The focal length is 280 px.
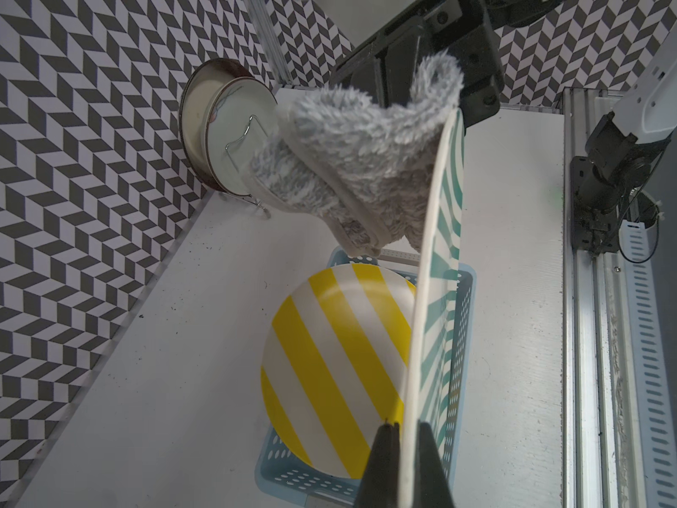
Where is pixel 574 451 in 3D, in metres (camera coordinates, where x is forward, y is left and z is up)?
(0.304, -0.297, -0.232)

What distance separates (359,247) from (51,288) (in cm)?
50.5

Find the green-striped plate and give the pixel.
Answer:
(440, 263)

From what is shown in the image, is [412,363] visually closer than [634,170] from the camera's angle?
Yes

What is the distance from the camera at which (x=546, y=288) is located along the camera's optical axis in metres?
0.399

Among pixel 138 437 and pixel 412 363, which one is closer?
pixel 412 363

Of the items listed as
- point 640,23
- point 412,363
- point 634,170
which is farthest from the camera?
point 640,23

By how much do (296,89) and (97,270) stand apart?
581mm

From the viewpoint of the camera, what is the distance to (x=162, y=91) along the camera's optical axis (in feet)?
1.828

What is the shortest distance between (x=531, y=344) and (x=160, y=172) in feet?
2.231

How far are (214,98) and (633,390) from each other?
2.256 ft

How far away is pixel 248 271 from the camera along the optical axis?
0.545 m

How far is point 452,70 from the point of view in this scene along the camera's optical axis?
107 millimetres

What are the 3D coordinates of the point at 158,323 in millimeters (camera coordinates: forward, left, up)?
(536, 301, -115)

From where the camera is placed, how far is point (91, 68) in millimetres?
474

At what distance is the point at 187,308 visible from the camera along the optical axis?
1.762ft

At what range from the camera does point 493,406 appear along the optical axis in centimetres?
34.7

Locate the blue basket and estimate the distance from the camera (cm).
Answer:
[287,475], 37.0 cm

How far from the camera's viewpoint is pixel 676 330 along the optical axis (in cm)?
32.8
